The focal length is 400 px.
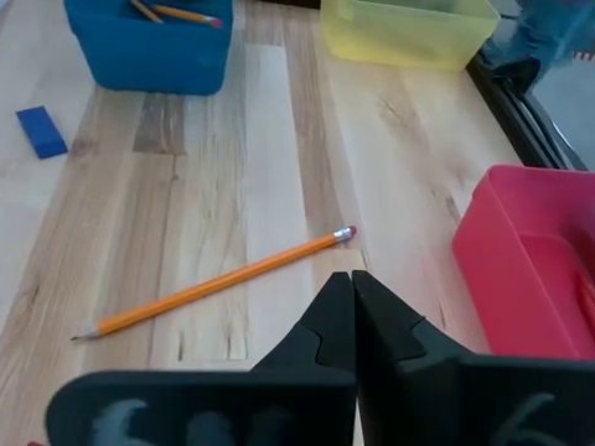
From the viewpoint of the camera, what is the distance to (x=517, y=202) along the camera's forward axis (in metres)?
0.299

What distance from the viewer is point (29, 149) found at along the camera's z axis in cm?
29.3

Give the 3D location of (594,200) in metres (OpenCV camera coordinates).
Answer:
(0.224, -0.017, 0.301)

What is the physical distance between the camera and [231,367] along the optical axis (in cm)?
22.3

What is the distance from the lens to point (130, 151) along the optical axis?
0.309m

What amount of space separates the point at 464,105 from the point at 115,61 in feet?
1.131

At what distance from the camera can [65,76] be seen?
35.1 centimetres

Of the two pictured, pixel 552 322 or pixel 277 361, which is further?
pixel 552 322

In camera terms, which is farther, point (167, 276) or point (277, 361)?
point (167, 276)

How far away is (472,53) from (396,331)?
478mm

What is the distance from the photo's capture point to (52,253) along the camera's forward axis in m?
0.246

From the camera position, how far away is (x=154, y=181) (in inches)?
11.64

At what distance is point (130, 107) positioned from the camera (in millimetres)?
341

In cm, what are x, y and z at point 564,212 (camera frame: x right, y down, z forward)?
(20.8, -0.8, 31.1)

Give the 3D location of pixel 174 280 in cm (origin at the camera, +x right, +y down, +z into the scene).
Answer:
(-7.6, 3.6, 25.0)

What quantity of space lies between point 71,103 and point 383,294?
335mm

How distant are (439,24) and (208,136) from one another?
276 mm

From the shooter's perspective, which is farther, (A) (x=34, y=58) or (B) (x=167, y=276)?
(A) (x=34, y=58)

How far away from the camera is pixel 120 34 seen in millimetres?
309

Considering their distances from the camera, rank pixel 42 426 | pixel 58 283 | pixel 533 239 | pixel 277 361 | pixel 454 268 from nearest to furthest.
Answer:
pixel 277 361
pixel 42 426
pixel 58 283
pixel 454 268
pixel 533 239

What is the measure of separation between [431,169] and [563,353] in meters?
0.200

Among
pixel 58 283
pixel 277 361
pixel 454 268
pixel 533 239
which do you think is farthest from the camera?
pixel 533 239

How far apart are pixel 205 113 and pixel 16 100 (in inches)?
5.75
